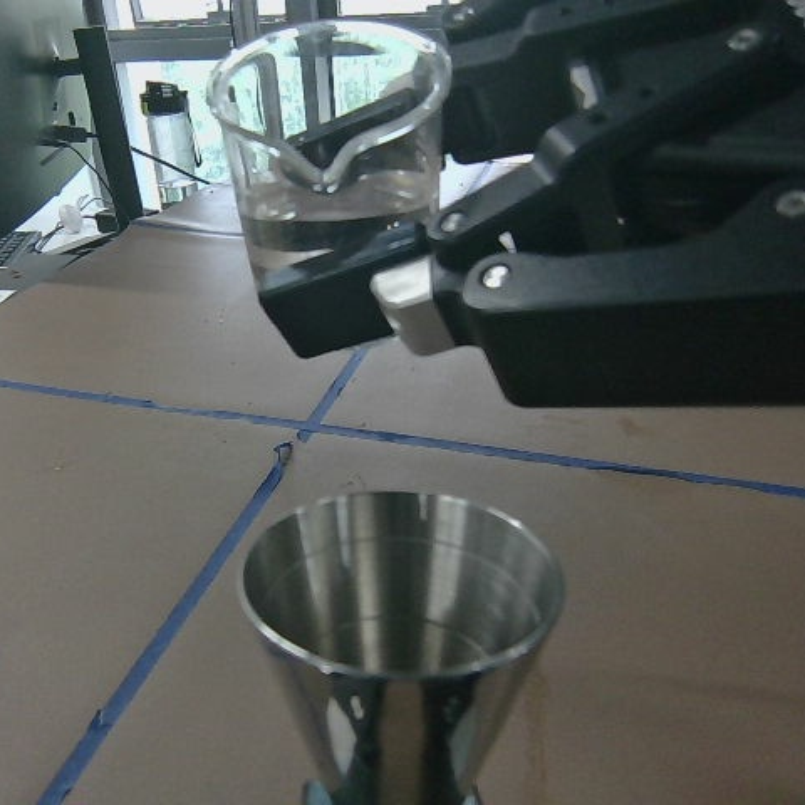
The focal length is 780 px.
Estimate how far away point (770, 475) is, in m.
0.483
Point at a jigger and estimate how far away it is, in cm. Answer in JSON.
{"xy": [403, 607], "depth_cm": 21.4}
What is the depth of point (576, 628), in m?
0.385
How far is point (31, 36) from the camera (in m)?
0.935
